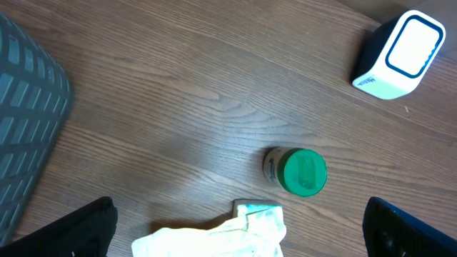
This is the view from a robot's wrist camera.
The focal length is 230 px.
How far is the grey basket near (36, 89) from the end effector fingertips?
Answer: 238 mm
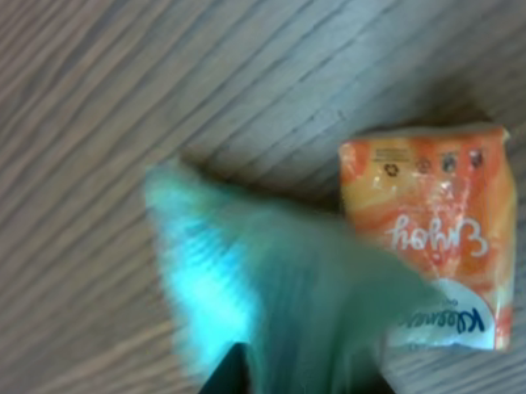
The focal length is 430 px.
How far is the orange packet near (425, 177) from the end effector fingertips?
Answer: 67 mm
